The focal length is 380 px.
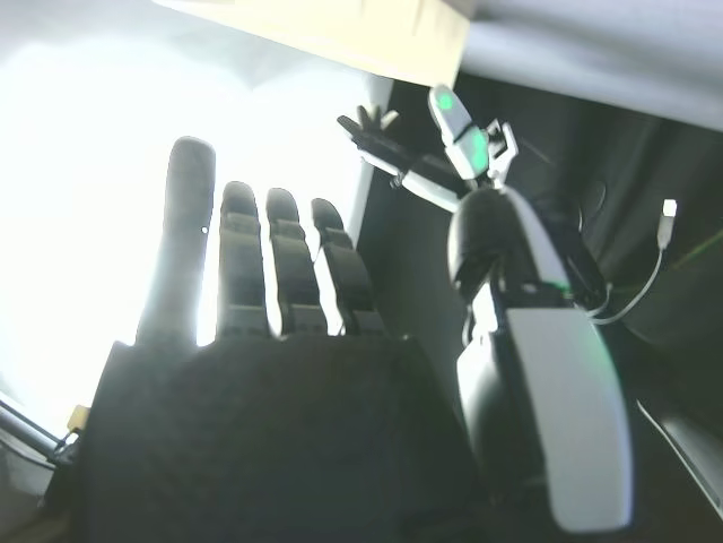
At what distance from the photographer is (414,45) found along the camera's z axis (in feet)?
1.136

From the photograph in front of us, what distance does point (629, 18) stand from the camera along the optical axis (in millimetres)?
277

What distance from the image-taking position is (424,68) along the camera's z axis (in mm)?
363

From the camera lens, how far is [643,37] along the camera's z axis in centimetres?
30.8

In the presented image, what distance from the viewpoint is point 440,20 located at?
1.164 feet

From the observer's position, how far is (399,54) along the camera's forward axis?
13.46 inches
